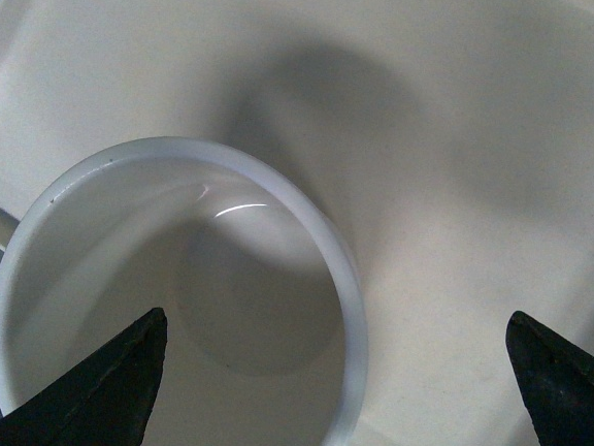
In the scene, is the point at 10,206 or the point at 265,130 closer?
the point at 265,130

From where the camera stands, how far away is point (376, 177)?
6.71 inches

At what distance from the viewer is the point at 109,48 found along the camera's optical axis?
0.647 feet

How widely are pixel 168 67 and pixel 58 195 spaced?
0.11 metres

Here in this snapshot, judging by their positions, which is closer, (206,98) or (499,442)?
(499,442)

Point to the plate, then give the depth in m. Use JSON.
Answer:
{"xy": [468, 185], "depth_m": 0.163}

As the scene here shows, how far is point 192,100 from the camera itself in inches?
7.38

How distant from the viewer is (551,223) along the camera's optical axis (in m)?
0.16

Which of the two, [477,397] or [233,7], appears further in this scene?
[233,7]

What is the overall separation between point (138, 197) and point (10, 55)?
0.14 metres

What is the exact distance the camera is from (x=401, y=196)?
0.552 ft

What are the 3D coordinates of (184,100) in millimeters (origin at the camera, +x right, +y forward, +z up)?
(-51, 188, 56)

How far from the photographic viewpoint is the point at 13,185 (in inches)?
8.04

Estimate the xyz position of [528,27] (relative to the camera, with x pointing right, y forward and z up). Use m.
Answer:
(0.093, 0.163, 0.078)

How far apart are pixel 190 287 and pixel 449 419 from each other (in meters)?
0.12

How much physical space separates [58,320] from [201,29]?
13.9cm

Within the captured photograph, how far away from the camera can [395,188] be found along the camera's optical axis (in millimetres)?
169

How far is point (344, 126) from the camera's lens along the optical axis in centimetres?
17.4
